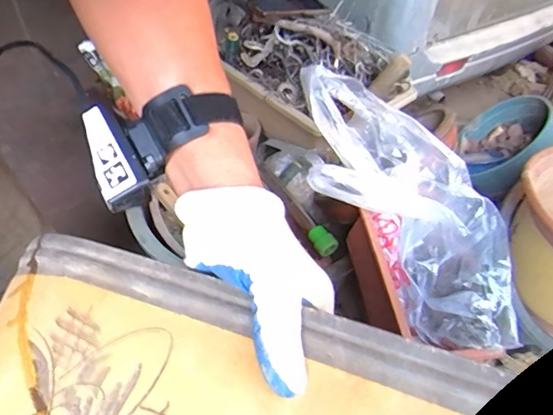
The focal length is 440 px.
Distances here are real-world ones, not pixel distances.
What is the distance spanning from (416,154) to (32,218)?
541mm

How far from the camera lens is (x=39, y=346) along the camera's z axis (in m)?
0.266

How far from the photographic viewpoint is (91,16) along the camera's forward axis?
29.0cm

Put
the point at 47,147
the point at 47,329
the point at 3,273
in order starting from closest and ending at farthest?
the point at 47,329, the point at 3,273, the point at 47,147

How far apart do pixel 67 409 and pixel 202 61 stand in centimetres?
22.4

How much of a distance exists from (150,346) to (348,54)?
729 millimetres

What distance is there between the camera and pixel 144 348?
0.849 feet

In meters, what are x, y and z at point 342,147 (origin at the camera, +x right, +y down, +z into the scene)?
(0.096, -0.088, 0.640)

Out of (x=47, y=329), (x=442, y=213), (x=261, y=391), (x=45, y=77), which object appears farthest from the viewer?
(x=45, y=77)

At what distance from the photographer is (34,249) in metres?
0.314

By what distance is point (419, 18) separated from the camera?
92.7 centimetres

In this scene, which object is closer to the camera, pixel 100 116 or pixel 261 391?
pixel 261 391

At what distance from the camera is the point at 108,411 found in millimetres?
245

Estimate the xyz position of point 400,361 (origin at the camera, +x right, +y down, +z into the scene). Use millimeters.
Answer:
(70, 87, 246)

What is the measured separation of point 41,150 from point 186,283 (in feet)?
4.886

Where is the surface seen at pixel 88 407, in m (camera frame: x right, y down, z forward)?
(-0.106, 0.113, 0.247)

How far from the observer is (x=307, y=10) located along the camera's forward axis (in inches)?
32.96

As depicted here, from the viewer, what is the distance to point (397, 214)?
0.628 metres

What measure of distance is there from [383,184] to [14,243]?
0.483 metres

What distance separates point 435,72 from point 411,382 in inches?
39.31

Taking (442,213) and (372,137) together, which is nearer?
(442,213)

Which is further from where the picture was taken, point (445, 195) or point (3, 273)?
point (445, 195)

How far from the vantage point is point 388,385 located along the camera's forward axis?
24.2 cm
